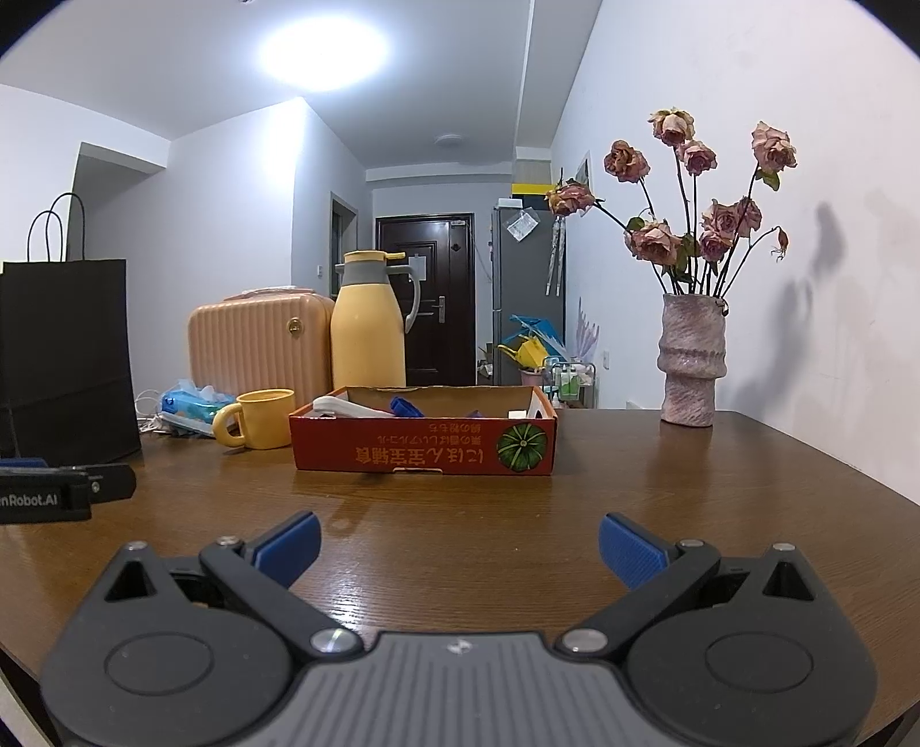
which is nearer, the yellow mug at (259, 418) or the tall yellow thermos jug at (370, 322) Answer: yellow mug
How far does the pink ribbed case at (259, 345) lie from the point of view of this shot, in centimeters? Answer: 73.5
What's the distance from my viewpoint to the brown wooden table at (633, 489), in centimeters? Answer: 45.5
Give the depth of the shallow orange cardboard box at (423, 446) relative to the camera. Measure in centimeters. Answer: 50.1
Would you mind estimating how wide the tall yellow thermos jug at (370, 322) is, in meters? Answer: 0.152
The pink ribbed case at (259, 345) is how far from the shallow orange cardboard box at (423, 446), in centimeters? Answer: 44.1
